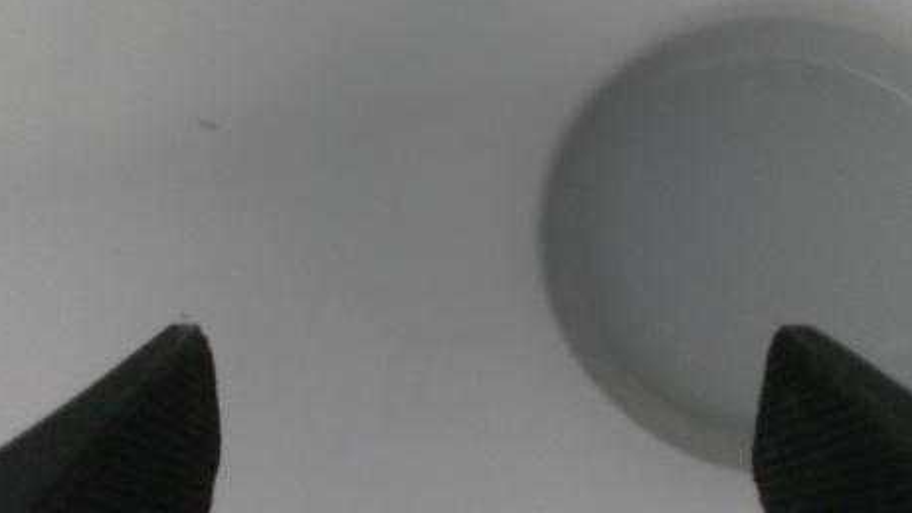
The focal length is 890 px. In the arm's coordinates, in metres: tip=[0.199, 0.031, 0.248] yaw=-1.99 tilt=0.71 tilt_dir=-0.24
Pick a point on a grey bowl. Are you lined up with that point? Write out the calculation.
Grey bowl: at (794, 236)
Going straight down, the gripper lands at: (552, 452)
Error right in the picture ≈ 0.100 m
Error up in the picture ≈ 0.082 m
Picture right, in the arm's axes = (cos(yaw), sin(yaw)) = (cos(-1.99), sin(-1.99)) = (-0.407, -0.913)
Picture up, in the arm's axes = (-sin(yaw), cos(yaw)) = (0.913, -0.407)
Move = error right × picture right + error up × picture up = 0.100 × (-0.407, -0.913) + 0.082 × (0.913, -0.407) = (0.034, -0.125) m
New position = tip + move = (0.199, 0.031) + (0.034, -0.125) = (0.233, -0.094) m
Distance to move = √(0.034² + (-0.125)²) = 0.130 m
Lined up (within 0.02 m)? 0.130 ≥ 0.02, so no
